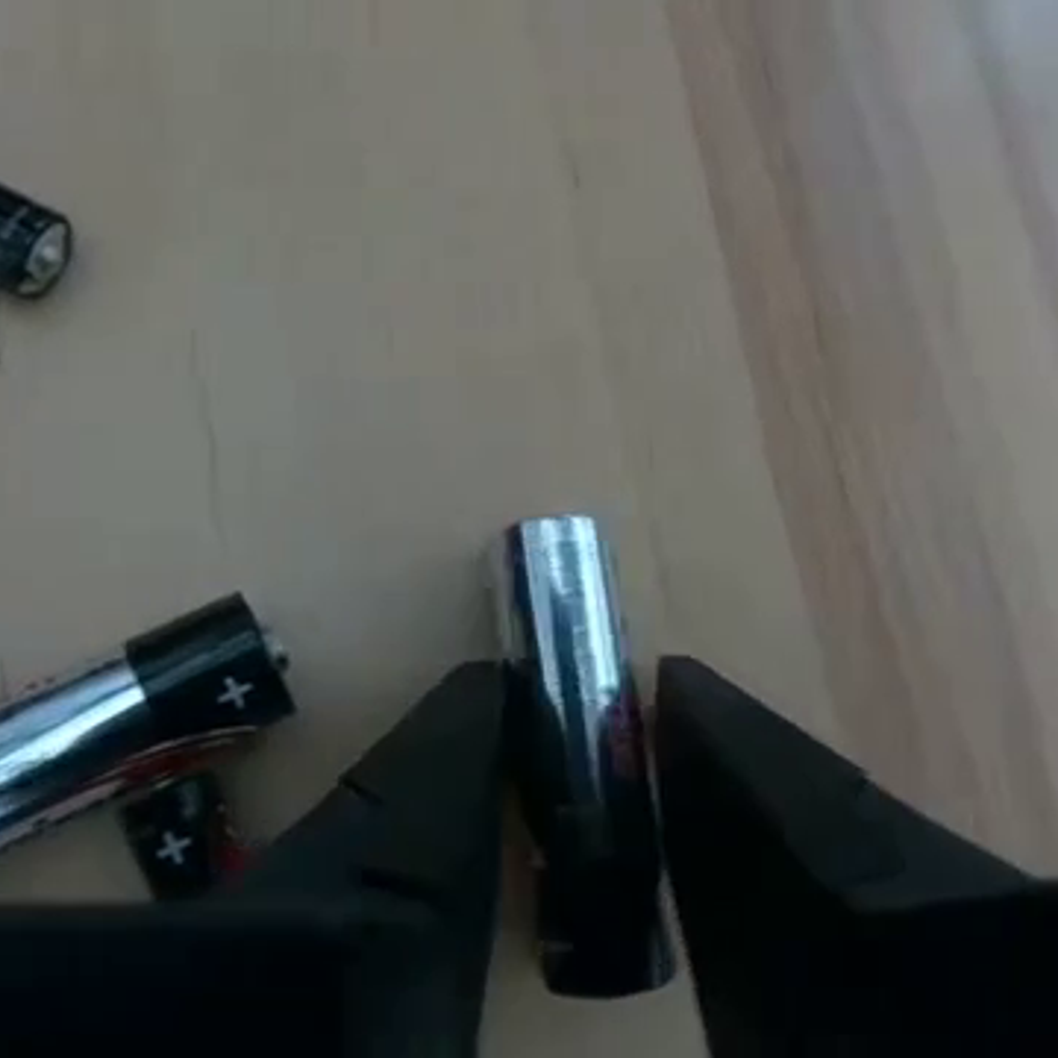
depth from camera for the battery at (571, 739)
89 mm
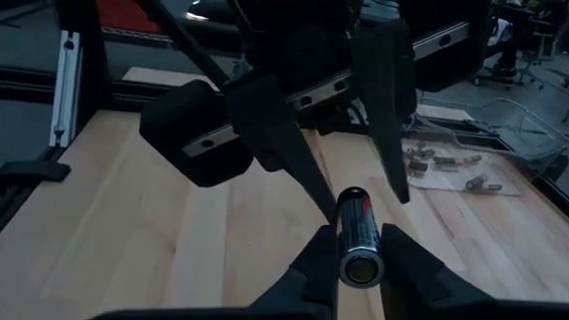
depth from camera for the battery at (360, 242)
92 mm
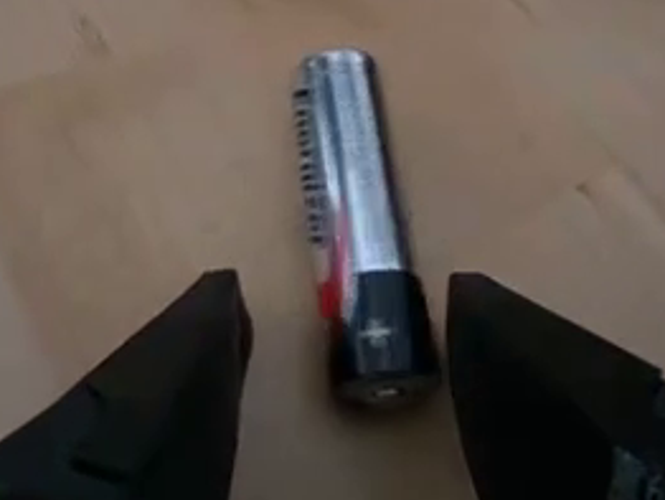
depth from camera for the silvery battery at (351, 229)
109 mm
